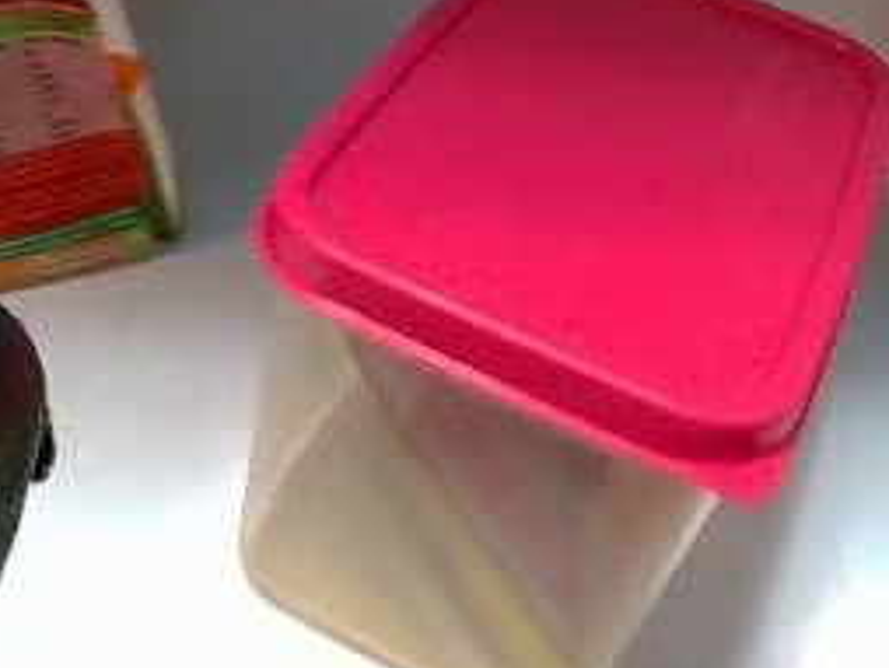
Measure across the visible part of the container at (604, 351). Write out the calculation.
Real span: about 5.9 cm
Edges: (264, 216), (794, 426)
Span in the image = sqrt((794 - 264)^2 + (426 - 216)^2) = 570 px
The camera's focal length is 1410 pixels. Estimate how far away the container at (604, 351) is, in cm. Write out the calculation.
Distance = focal length * real span / span in the image = 1410 * 5.9 / 570 = 14.6 cm
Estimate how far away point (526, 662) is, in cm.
17.4
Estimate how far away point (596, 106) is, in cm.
17.6
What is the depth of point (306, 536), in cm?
18.0
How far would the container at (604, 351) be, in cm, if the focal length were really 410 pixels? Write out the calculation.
Distance = focal length * real span / span in the image = 410 * 5.9 / 570 = 4.2 cm
